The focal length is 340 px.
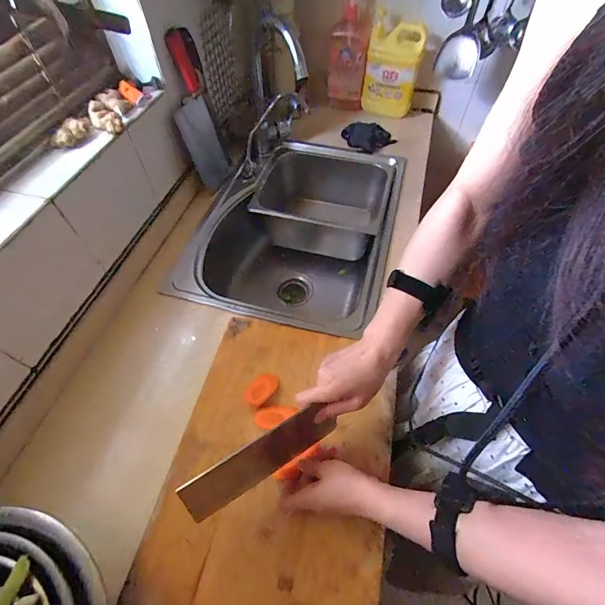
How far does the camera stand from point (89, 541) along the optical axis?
483mm

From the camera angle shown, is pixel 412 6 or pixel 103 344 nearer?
pixel 103 344

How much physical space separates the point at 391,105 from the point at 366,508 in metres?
1.026

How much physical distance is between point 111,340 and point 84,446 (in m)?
0.178

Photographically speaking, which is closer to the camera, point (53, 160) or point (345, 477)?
point (345, 477)

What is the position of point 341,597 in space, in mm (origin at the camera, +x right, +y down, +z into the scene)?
(47, 356, 415)

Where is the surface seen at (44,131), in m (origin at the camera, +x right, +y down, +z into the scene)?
(-0.409, -0.271, 0.545)

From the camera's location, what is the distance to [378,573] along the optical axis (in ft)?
1.392

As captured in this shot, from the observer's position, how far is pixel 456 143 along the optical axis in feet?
3.561

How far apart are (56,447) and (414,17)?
1.203 m

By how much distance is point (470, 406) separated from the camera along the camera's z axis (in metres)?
0.389

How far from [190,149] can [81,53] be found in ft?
0.814

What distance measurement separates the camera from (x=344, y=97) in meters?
1.025

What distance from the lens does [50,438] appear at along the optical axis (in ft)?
1.749

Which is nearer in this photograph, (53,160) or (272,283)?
(53,160)

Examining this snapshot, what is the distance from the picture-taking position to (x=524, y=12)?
0.770 m

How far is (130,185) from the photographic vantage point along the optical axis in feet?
2.422

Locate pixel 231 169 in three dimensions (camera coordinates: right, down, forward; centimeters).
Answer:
(-18.3, -34.2, 88.5)

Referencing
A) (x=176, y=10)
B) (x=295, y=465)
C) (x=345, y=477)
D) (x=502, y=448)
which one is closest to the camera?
(x=502, y=448)

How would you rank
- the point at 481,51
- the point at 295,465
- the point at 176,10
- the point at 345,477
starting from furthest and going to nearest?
the point at 481,51
the point at 176,10
the point at 295,465
the point at 345,477

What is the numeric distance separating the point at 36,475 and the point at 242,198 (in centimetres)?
67.3

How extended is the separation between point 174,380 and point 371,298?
1.282 feet

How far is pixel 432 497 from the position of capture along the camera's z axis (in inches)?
13.39
